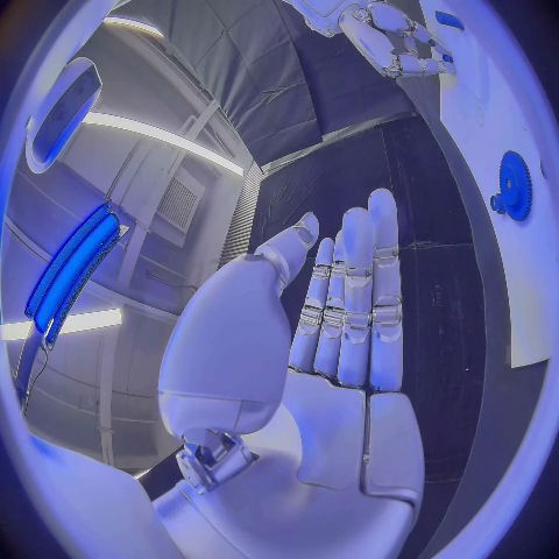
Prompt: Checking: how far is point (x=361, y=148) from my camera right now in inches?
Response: about 32.3 in

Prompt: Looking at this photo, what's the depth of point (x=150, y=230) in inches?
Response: about 54.0 in

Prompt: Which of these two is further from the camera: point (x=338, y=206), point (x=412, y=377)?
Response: point (x=338, y=206)

